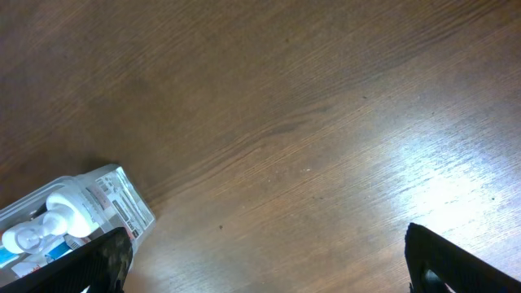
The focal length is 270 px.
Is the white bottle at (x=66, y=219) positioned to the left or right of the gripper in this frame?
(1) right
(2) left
2
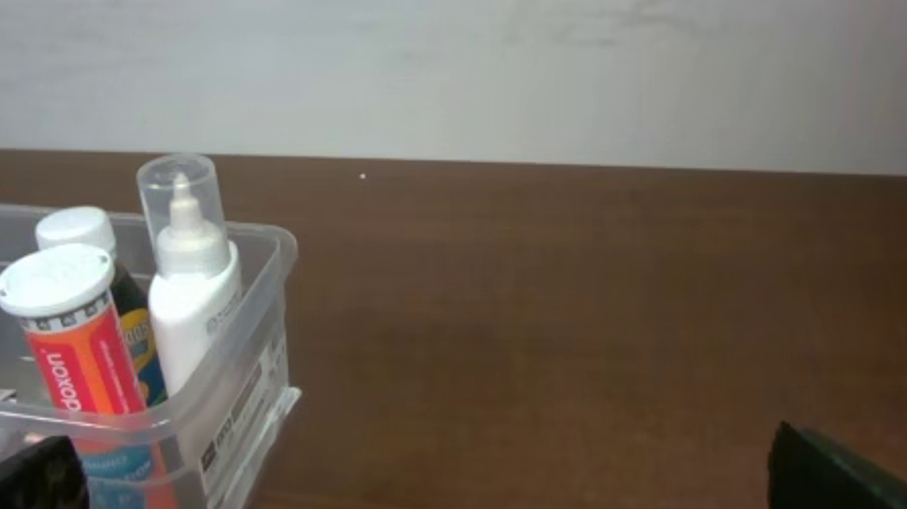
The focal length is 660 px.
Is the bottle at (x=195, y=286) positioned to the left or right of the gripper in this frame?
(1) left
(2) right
1
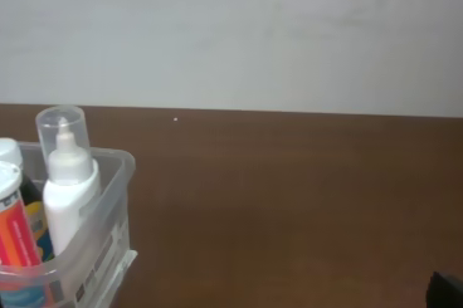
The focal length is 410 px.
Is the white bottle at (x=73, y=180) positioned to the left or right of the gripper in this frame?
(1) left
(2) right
1
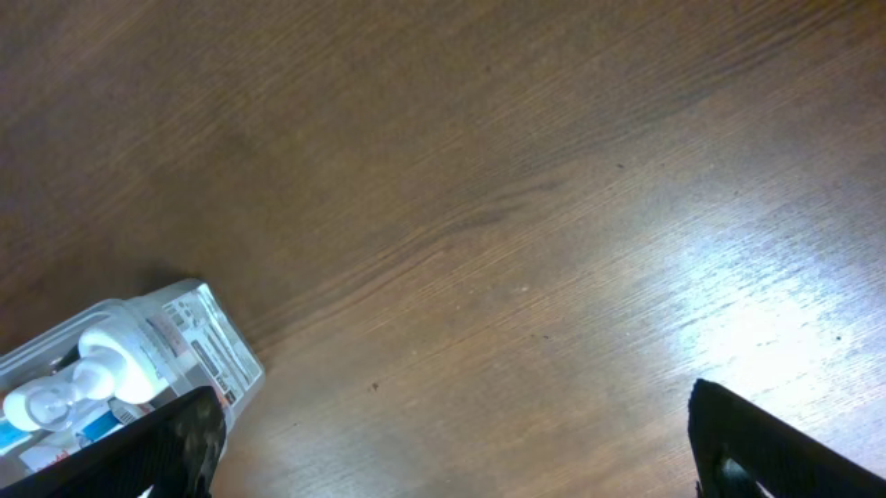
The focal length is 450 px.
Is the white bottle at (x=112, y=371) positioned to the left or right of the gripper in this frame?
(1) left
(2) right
1
